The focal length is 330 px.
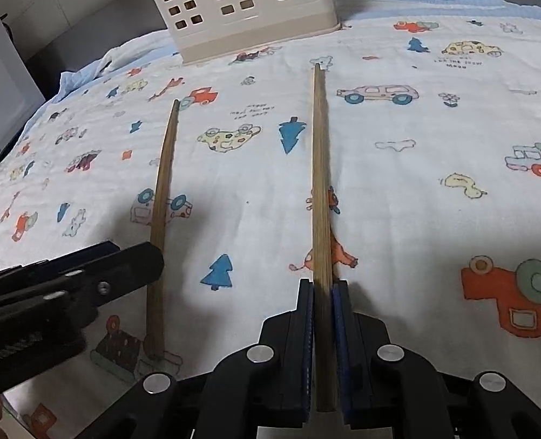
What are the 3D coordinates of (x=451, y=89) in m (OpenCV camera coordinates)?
(0.119, -0.088, 0.187)

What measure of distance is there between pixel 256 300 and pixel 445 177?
106 millimetres

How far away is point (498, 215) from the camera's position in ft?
0.40

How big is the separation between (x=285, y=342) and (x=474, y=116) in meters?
0.17

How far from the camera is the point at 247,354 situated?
3.17 inches

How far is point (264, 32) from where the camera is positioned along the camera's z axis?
12.35 inches

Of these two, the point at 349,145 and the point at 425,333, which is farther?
the point at 349,145

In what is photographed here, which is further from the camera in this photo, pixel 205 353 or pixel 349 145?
pixel 349 145

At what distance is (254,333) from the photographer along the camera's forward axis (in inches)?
5.11

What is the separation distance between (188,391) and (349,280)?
8.0 cm

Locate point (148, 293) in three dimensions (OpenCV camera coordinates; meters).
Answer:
(-0.063, 0.038, 0.160)

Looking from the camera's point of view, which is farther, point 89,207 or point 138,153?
point 138,153

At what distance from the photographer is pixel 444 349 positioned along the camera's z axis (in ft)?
0.33

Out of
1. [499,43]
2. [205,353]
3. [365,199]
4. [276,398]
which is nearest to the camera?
[276,398]

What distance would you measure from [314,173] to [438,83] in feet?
0.39

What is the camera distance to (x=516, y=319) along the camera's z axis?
0.09 m

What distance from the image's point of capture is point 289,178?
17.9 cm

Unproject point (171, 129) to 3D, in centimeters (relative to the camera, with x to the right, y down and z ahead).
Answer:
(-8.3, -7.3, 25.8)

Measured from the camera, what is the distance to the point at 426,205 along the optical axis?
14.0 cm

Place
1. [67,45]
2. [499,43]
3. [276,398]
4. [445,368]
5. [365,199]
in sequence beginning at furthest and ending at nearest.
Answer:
[67,45]
[499,43]
[365,199]
[445,368]
[276,398]

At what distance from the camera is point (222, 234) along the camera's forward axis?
169mm

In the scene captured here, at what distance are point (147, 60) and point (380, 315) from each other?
0.48m

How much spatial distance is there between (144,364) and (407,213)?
14.0 centimetres
